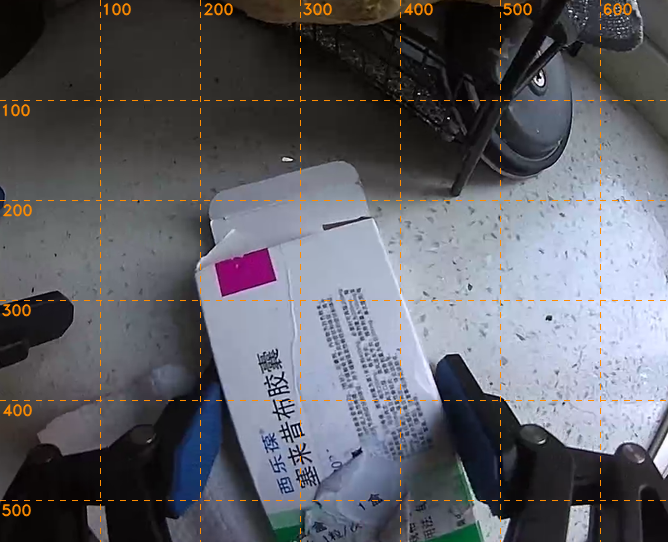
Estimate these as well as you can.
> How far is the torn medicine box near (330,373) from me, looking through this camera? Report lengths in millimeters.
99 mm
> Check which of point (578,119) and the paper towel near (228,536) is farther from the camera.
Point (578,119)
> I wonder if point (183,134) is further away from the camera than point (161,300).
Yes
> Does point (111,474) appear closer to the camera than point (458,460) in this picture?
Yes
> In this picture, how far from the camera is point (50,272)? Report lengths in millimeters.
138 mm
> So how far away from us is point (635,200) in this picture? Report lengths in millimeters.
136 mm
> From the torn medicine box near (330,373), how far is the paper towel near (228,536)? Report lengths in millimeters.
72 mm
